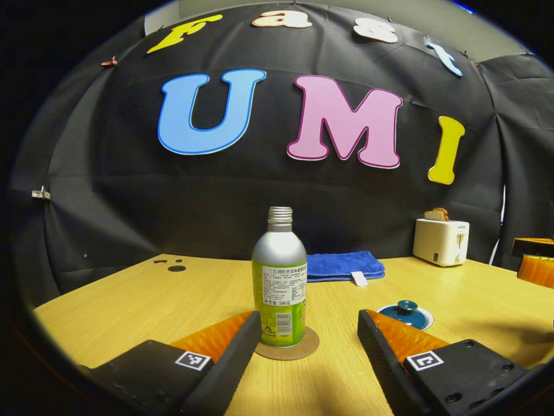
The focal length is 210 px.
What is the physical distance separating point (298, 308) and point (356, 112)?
652mm

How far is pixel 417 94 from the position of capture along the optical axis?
0.546 metres

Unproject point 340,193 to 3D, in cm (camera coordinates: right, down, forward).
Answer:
(19.1, -5.1, 59.6)

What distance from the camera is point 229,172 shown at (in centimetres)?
58.6

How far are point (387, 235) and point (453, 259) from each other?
0.256 meters

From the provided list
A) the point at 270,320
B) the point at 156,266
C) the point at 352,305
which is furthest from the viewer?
the point at 156,266

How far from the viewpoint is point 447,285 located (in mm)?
326

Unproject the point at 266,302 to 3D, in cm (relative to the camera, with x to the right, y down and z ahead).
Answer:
(-1.6, 12.1, 21.0)

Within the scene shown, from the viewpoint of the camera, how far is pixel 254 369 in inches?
6.56

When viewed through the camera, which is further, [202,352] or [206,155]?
[206,155]

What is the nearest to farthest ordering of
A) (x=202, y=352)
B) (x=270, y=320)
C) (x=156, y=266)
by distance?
(x=202, y=352) < (x=270, y=320) < (x=156, y=266)

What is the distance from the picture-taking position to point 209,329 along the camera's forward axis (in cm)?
10.4

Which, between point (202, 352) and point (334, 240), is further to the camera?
point (334, 240)

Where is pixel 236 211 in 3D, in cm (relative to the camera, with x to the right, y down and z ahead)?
(-12.1, 1.1, 59.7)

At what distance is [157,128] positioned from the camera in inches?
22.58

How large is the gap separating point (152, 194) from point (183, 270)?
0.310m

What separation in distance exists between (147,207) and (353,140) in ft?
2.373

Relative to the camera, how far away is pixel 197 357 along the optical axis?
0.220ft

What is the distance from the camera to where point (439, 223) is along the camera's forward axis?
0.492m

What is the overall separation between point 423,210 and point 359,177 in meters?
0.289

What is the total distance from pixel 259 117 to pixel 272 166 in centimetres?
18.5

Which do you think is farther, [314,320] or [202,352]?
[314,320]

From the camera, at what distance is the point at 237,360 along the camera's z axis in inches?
3.13
